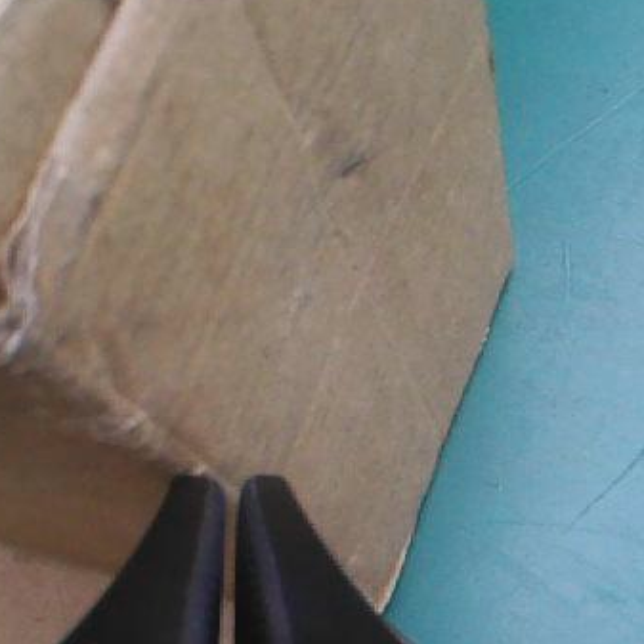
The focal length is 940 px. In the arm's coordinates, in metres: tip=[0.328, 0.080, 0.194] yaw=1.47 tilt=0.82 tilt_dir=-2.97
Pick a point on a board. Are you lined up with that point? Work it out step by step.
Board: at (239, 226)
Going straight down, the gripper lands at: (359, 628)
Offset right in the picture ≈ 0.007 m, after correcting for the viewing angle (in raw pixels, the point is left of the landing spot)
Offset up in the picture ≈ 0.035 m
Picture right, in the arm's axes = (cos(yaw), sin(yaw)) = (cos(1.47), sin(1.47)) = (0.101, 0.995)
Picture up, in the arm's axes = (-sin(yaw), cos(yaw)) = (-0.995, 0.101)
Move = offset right * picture right + offset up * picture up = 0.007 * (0.101, 0.995) + 0.035 * (-0.995, 0.101) = (-0.034, 0.011) m
Target = tip + move = (0.328, 0.080) + (-0.034, 0.011) = (0.294, 0.091) m
Length of the move = sqrt((-0.034)^2 + 0.011^2) = 0.036 m
Lined up (within 0.02 m)? 0.036 >= 0.02, so no
